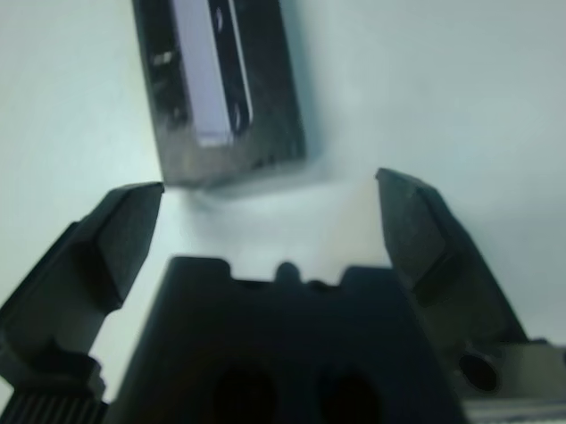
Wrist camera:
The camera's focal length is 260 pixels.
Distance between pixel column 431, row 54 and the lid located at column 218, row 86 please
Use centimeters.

8.7

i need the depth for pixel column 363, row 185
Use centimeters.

11.4

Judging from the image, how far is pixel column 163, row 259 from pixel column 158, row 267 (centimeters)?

0.5

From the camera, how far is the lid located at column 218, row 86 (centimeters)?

10.3

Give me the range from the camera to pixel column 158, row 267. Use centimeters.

12.2

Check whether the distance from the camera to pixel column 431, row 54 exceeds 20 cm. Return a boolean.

false

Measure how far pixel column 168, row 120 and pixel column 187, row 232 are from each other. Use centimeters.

5.0

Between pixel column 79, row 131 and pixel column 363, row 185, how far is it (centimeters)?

13.6

